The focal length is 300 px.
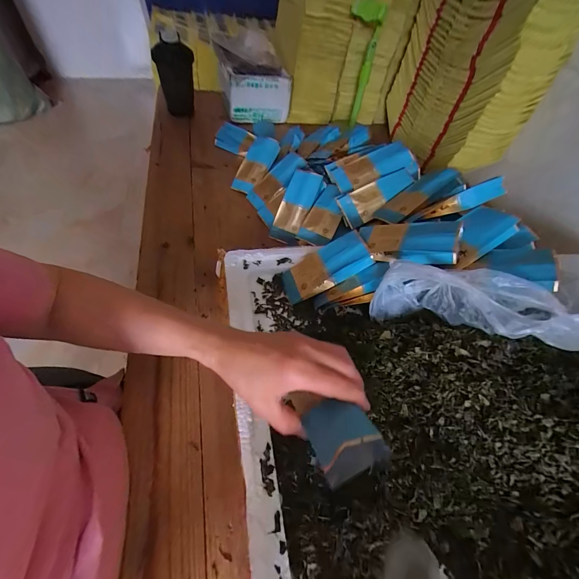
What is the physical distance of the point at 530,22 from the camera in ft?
1.491

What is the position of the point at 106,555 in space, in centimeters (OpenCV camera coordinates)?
(-14.6, 21.2, 24.1)

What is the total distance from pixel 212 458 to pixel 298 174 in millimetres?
450

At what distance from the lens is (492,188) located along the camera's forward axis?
1.251 feet

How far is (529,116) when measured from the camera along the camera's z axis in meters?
0.586

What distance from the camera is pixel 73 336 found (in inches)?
12.53

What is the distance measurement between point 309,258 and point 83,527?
36.2 cm

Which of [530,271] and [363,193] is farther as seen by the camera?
[363,193]

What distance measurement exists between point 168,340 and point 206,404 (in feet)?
0.323

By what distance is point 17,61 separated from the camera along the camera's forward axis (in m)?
1.581

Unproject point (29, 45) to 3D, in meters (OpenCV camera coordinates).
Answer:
(-1.376, -1.290, 1.598)

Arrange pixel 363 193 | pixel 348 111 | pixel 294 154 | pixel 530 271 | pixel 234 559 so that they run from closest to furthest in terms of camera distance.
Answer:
pixel 234 559 → pixel 530 271 → pixel 363 193 → pixel 294 154 → pixel 348 111

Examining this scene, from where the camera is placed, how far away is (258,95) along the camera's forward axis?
705 millimetres

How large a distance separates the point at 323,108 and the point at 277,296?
0.620 m

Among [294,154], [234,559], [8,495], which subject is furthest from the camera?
[294,154]

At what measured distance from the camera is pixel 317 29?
1.663 feet

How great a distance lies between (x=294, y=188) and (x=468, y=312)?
351mm

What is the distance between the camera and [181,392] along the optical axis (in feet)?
1.128

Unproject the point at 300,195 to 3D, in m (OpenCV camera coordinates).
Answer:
(0.019, -0.166, 0.535)

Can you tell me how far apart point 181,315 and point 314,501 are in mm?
215

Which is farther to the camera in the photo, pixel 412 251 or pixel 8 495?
pixel 412 251

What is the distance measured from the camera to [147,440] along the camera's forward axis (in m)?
0.321
